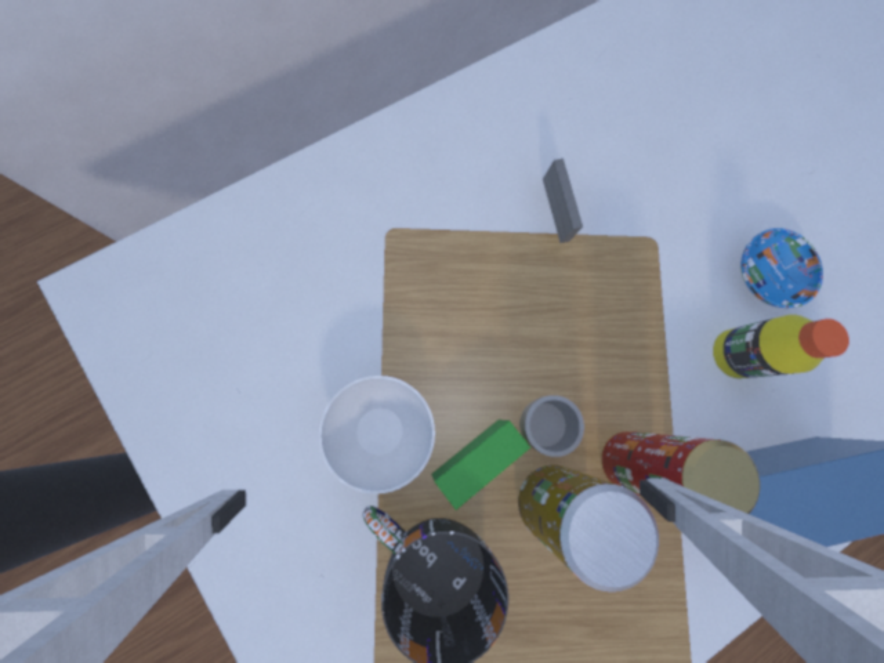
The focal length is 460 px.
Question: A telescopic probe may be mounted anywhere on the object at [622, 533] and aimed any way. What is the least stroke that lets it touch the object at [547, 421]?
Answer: 1.0 cm.

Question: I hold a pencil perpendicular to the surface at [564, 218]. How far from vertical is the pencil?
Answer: 88 degrees.

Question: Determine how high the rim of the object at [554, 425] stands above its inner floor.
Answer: 2.9 cm.

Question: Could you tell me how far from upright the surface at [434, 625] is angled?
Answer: 9 degrees.

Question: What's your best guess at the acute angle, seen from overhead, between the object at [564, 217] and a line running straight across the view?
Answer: 77 degrees.

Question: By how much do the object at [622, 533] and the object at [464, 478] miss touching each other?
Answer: 2.7 cm.

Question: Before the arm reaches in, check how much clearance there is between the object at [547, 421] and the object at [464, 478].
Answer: 0.5 cm.

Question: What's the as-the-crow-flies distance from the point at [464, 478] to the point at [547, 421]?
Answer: 10.4 cm.

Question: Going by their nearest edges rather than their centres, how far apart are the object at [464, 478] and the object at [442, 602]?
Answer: 1.0 cm.

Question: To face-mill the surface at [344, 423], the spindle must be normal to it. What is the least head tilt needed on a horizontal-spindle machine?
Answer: 44 degrees.

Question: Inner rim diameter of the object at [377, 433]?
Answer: 9.0 cm.

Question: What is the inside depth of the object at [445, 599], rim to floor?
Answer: 6.8 cm.

